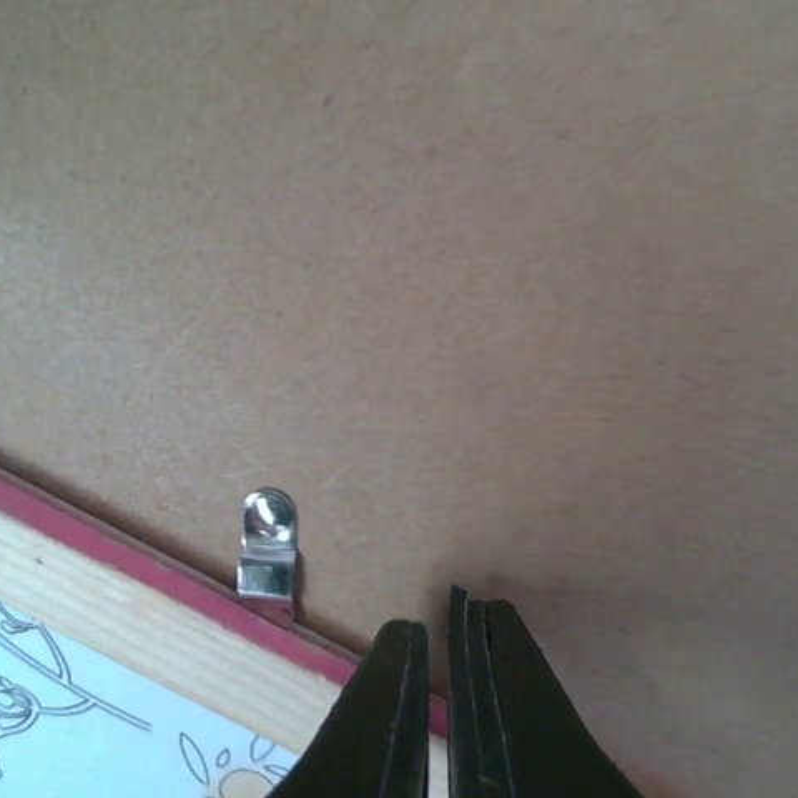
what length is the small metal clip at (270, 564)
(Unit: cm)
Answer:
Around 2 cm.
